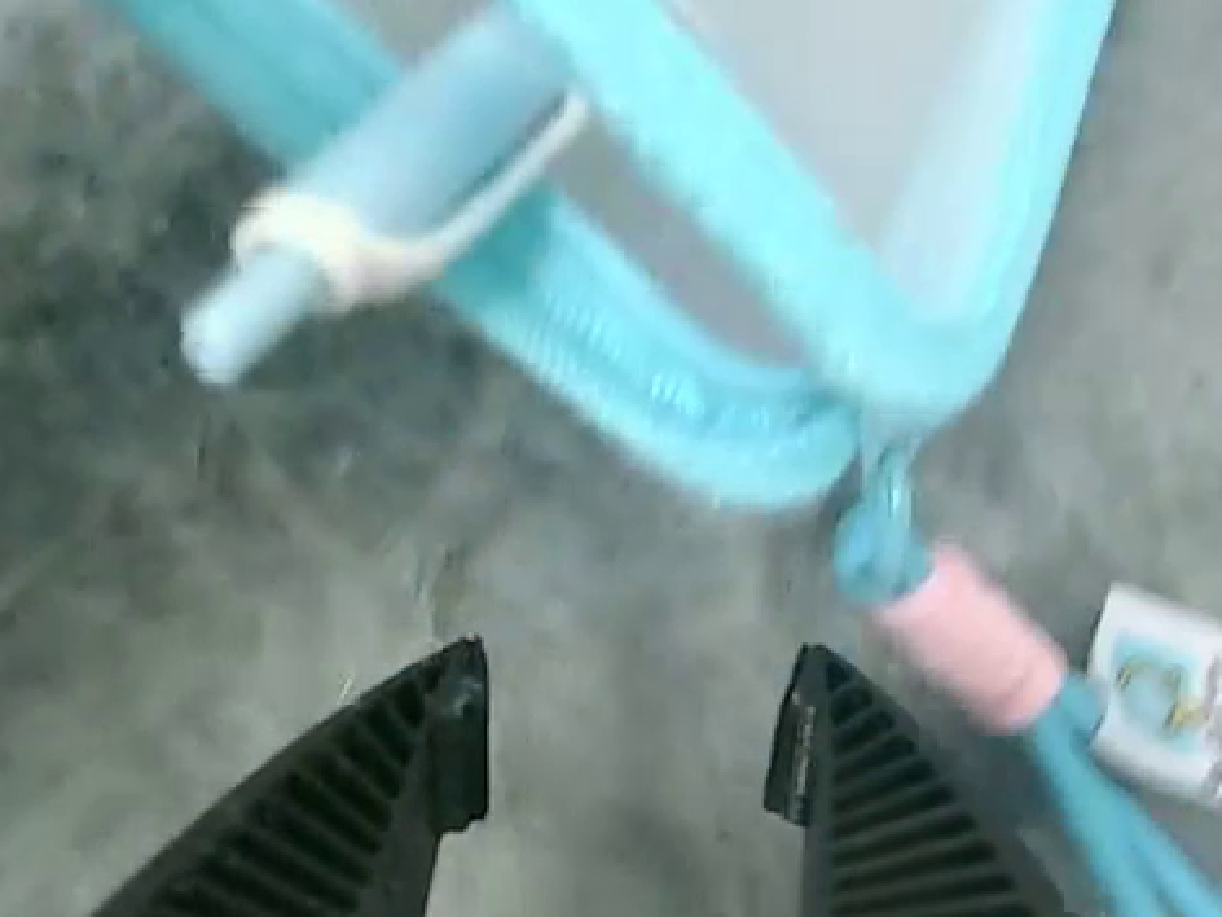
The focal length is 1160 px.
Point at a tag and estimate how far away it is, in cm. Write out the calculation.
Position in the image: (1168, 692)
Edges: (1151, 786), (1208, 614)
Apparent size = sqrt((1208 - 1151)**2 + (786 - 614)**2) = 181 px
True size ~ 3.1 cm
Depth = focal length * true size / apparent size = 1160 * 3.1 / 181 = 19.9 cm
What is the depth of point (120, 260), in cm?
17.5
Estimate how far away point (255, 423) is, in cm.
17.4
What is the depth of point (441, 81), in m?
0.11
